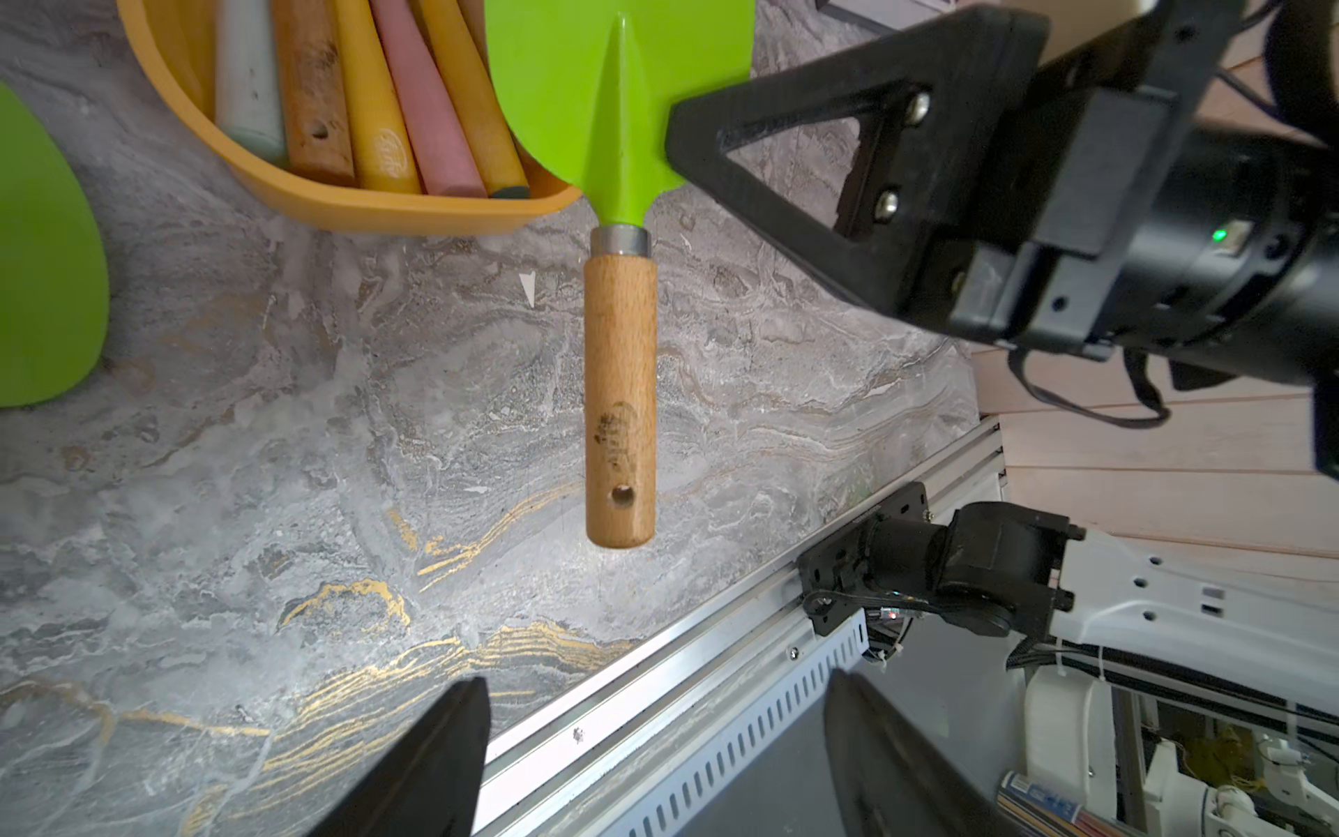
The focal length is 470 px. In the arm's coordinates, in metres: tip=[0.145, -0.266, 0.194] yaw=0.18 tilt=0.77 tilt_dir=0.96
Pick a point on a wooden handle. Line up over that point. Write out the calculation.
Wooden handle: at (618, 406)
Going straight down, the gripper lands at: (461, 544)
Gap right in the picture ≈ 0.012 m
Gap up in the picture ≈ 0.058 m
Picture right, in the arm's axes = (cos(yaw), sin(yaw)) = (cos(0.18), sin(0.18)) = (0.984, 0.179)
Picture up, in the arm's axes = (-sin(yaw), cos(yaw)) = (-0.179, 0.984)
Move = gap right × picture right + gap up × picture up = 0.012 × (0.984, 0.179) + 0.058 × (-0.179, 0.984) = (0.001, 0.059) m
Goal = tip + move = (0.145, -0.266) + (0.001, 0.059) = (0.146, -0.207) m
Distance to move = √(0.001² + 0.059²) = 0.059 m
Lined up already (within 0.02 m)? 0.059 ≥ 0.02, so no
